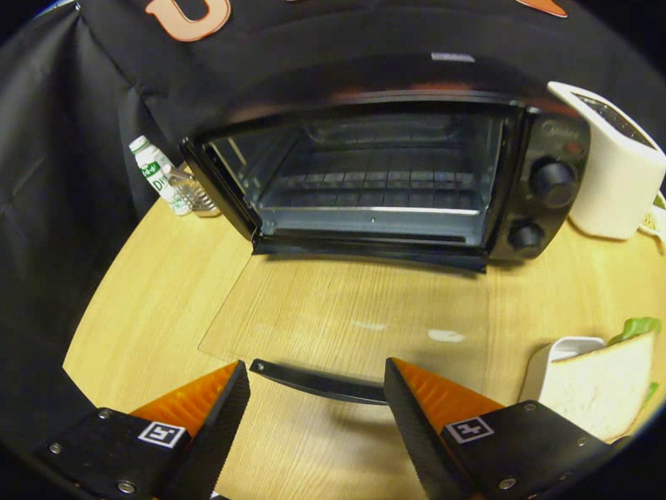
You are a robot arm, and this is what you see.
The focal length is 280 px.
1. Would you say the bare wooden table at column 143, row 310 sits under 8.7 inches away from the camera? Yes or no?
no
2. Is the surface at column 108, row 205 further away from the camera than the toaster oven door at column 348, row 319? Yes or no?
yes
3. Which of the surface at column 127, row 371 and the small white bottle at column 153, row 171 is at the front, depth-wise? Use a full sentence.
The nearer to the camera, of the surface at column 127, row 371 and the small white bottle at column 153, row 171, is the surface at column 127, row 371.
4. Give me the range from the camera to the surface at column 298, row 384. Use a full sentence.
The surface at column 298, row 384 sits 23.2 centimetres from the camera.
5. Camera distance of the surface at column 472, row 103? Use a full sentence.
From the lens, the surface at column 472, row 103 is about 13.7 centimetres away.
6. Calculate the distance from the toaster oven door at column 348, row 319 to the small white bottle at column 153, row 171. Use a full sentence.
Measured point to point, the toaster oven door at column 348, row 319 and the small white bottle at column 153, row 171 are 39.3 centimetres apart.
